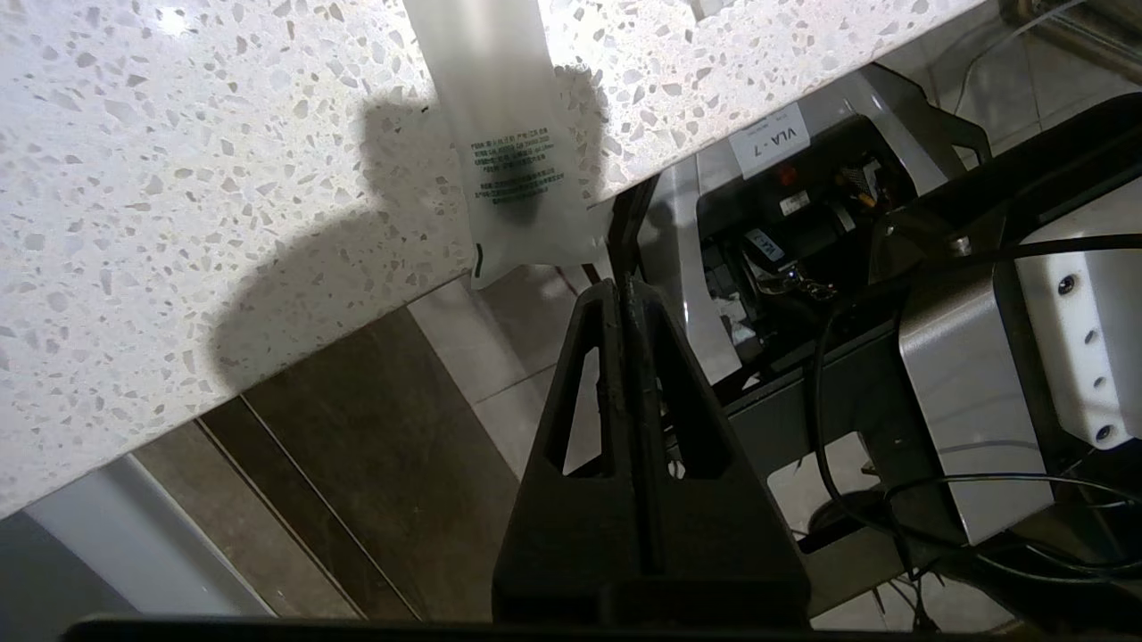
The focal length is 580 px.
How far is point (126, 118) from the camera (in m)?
0.156
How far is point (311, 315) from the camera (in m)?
0.178
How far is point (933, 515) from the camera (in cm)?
31.1
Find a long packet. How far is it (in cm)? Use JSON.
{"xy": [508, 152], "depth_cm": 15.1}
